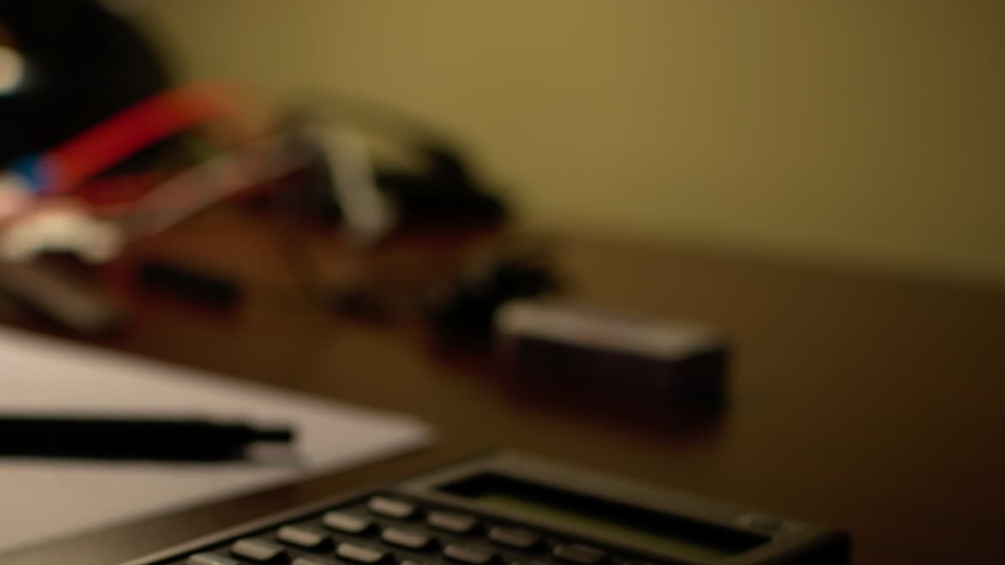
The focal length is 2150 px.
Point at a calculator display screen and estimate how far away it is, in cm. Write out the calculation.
Position in the image: (610, 519)
Endpoints: (442, 488), (762, 543)
Size in the image = √((762 - 442)² + (543 - 488)²) = 325 px
Actual size ≈ 5.9 cm
Distance = focal length · actual size / size in the image = 2150 · 5.9 / 325 = 39.0 cm
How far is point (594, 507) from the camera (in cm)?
39.5
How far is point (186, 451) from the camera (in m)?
0.458
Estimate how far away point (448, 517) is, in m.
0.381
